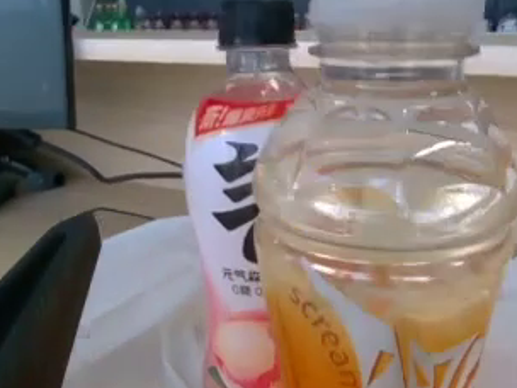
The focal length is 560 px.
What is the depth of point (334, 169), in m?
0.126
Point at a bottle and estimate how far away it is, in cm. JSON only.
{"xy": [385, 174], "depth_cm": 12.1}
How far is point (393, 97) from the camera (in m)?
0.124
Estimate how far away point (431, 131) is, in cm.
12.2
